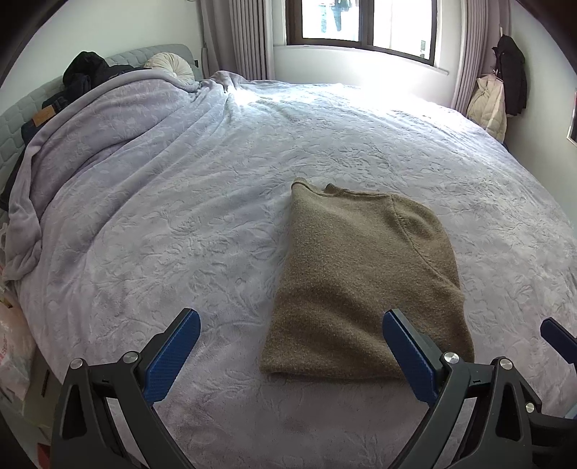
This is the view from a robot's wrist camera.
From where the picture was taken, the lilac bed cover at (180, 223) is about 0.328 m away.
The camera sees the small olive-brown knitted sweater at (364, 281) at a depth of 0.199 m.
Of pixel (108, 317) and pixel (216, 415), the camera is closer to pixel (216, 415).
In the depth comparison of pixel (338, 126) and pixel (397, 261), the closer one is pixel (397, 261).
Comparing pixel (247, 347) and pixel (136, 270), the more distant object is pixel (136, 270).
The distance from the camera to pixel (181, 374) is 0.177 m.
